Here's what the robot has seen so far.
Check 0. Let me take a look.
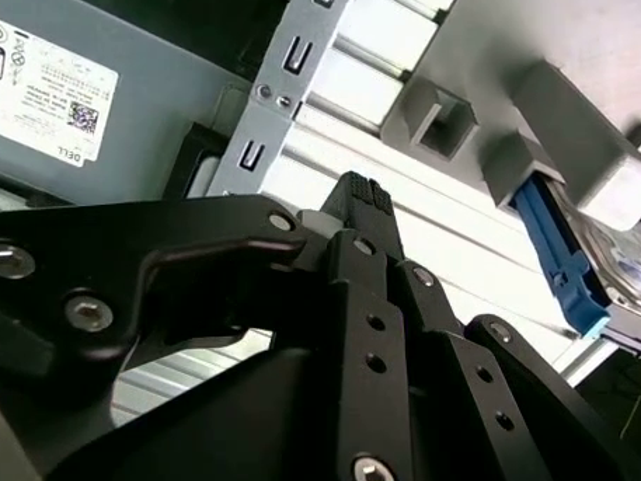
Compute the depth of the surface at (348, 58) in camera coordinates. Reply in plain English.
The surface at (348, 58) sits 341 millimeters from the camera.

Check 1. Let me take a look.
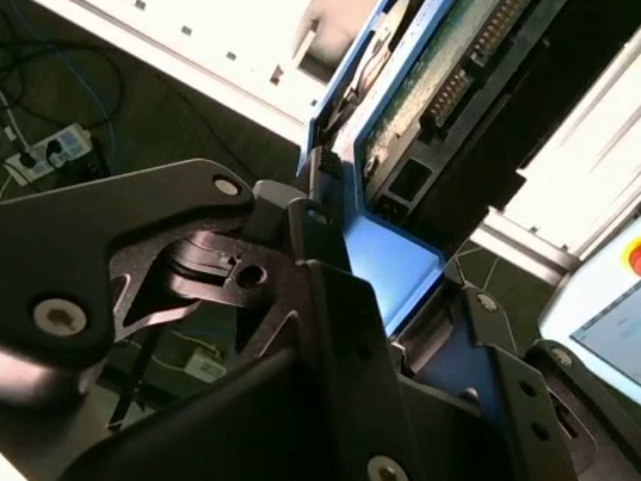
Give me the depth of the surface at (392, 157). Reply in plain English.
The surface at (392, 157) has a depth from the camera of 134 millimeters.

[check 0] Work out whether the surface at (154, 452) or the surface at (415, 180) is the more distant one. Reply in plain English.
In terms of distance to the camera, between the surface at (154, 452) and the surface at (415, 180) the larger belongs to the surface at (415, 180).

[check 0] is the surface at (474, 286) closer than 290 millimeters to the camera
No.

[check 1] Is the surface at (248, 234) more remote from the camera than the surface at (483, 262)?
No.

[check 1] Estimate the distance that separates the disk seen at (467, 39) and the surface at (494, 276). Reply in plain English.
The direct distance between the disk seen at (467, 39) and the surface at (494, 276) works out to 1538 millimeters.

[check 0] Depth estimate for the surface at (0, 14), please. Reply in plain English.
Seen from the camera, the surface at (0, 14) lies at a depth of 184 millimeters.

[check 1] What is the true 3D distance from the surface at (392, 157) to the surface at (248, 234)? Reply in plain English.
The actual distance between the surface at (392, 157) and the surface at (248, 234) is close to 43 millimeters.

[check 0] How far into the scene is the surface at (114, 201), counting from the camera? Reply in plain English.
The camera depth at the surface at (114, 201) is 220 millimeters.

